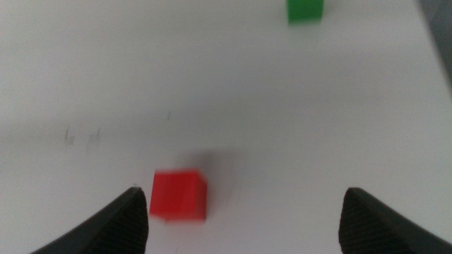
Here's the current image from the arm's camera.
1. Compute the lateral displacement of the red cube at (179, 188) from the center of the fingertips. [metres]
0.056 m left
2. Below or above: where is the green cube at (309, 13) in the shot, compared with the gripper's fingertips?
above
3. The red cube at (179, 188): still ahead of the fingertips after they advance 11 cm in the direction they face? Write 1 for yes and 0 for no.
1
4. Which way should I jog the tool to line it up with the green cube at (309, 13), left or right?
right
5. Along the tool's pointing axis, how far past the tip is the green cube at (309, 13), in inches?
15.5 in
